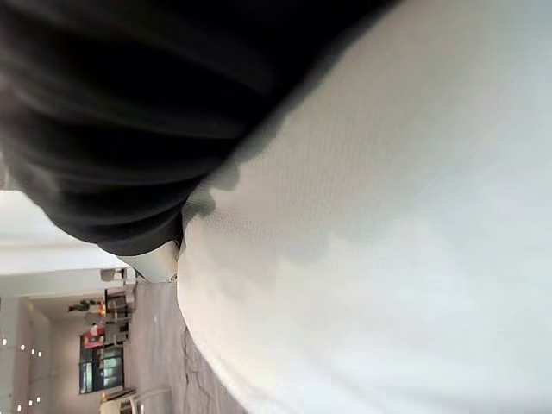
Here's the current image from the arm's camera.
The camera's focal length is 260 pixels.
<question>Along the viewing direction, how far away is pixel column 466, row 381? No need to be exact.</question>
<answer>Around 7 cm.</answer>
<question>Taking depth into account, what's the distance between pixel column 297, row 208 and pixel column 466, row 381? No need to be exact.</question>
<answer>Around 6 cm.</answer>
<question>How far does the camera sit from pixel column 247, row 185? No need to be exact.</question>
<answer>Around 8 cm.</answer>
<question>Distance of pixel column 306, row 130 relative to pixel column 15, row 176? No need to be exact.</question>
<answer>Around 8 cm.</answer>
